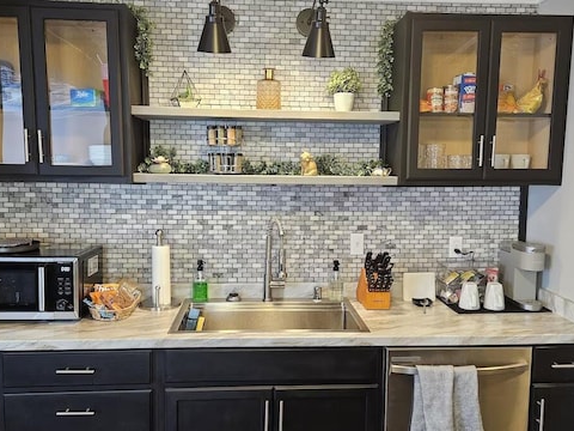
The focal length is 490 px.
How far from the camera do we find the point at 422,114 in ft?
7.52

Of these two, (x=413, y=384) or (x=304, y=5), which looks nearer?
(x=413, y=384)

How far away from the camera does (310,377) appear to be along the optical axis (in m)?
2.04

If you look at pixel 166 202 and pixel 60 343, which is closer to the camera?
pixel 60 343

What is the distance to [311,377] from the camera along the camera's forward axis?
204 centimetres

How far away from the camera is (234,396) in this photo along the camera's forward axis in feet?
6.62

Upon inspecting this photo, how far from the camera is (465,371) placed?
6.56 feet

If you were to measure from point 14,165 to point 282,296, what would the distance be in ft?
4.68

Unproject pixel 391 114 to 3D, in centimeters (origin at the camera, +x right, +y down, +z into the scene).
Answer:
(49, -47, 227)

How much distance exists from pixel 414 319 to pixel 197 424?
106 cm

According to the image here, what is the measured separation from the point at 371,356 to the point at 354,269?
2.20ft

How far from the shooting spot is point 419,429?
6.55ft

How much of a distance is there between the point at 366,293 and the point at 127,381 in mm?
1162

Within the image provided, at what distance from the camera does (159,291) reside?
94.8 inches

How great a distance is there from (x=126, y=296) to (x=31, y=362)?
0.48 metres

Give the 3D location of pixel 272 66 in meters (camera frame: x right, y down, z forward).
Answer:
(-0.08, -0.77, 2.50)

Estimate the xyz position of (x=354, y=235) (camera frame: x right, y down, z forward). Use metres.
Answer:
(0.36, 0.11, 2.61)

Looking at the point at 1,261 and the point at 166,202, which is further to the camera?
the point at 166,202

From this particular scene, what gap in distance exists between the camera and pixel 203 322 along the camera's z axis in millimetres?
2472

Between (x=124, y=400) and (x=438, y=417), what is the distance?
50.2 inches

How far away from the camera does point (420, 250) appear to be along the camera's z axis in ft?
8.67
